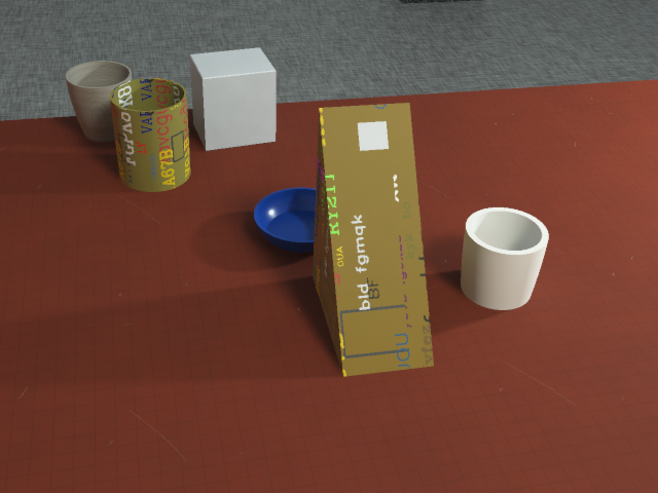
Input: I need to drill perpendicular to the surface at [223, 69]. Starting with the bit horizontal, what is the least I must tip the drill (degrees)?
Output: Around 90°.
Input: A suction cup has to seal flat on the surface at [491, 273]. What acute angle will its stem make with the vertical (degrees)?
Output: Around 87°.
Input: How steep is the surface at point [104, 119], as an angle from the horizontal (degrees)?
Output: Around 79°.
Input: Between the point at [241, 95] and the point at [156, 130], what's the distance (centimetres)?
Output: Around 10.7 cm.
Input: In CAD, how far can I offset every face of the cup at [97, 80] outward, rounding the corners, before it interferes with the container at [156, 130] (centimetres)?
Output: Around 3.3 cm.
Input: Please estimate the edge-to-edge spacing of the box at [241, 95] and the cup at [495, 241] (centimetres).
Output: Around 25.5 cm.
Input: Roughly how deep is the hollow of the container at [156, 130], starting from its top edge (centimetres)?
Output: Around 7.2 cm.
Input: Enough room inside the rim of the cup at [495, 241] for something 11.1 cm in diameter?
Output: Nope.
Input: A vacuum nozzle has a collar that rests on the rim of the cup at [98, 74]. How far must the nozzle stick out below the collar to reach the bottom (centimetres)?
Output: Around 5.8 cm.
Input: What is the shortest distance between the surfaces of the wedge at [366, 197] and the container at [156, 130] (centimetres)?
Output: Around 17.4 cm.
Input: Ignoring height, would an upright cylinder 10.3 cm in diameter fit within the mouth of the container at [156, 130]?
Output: Nope.
